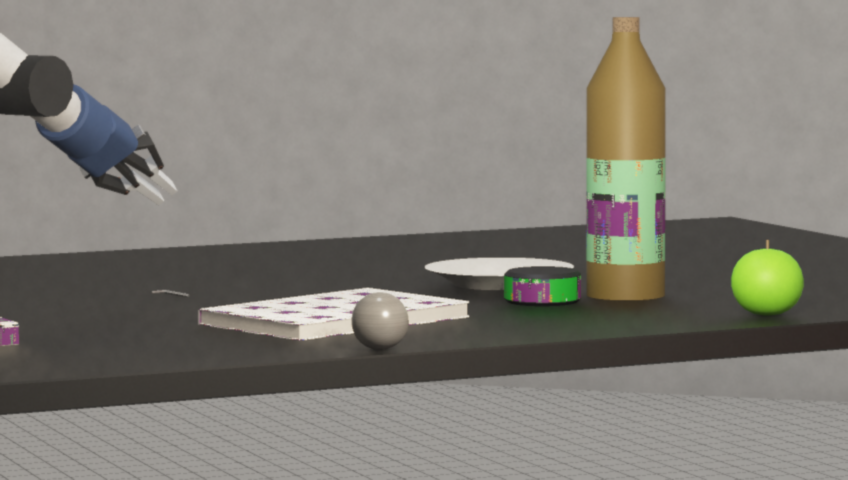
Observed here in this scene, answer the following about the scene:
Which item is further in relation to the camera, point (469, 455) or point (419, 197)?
point (419, 197)

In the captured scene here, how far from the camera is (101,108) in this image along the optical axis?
3088 millimetres

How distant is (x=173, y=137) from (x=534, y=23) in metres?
0.934

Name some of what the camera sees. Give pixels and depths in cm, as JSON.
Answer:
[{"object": "book", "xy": [321, 313], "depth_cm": 284.8}, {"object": "plate", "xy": [484, 270], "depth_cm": 325.6}]

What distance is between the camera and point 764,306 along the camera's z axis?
290.0cm

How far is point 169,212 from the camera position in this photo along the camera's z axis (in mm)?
6593

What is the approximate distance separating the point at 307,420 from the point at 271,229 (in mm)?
707

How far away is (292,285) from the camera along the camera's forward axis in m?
3.203

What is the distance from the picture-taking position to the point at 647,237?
10.016ft

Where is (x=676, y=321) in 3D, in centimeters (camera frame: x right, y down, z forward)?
(26.4, 8.5, 288.7)

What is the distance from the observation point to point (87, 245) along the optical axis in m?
6.669

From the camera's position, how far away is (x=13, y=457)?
5557 millimetres

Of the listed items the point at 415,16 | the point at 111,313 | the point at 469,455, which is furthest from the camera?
the point at 415,16

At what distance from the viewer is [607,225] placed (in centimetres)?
305.2

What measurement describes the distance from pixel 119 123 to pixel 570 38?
3.208 meters

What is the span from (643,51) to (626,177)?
0.467ft

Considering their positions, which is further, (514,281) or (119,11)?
(119,11)

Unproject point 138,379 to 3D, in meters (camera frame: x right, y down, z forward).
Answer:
(-0.266, 0.130, 2.574)
